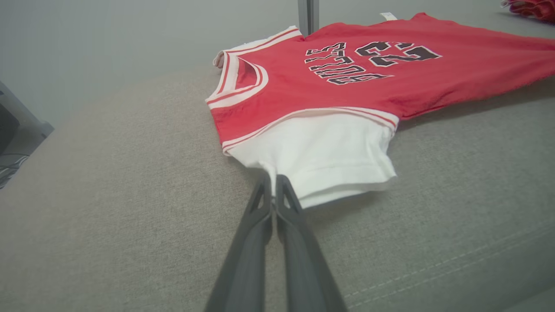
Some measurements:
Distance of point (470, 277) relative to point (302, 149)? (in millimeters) About 136 millimeters.
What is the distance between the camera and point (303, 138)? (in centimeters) About 16.1 centimeters.
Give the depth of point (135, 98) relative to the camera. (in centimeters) About 36.3 centimeters.
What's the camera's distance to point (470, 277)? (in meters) About 0.130 meters.
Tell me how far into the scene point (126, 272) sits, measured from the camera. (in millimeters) About 152 millimeters.
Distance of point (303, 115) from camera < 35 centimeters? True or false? True.
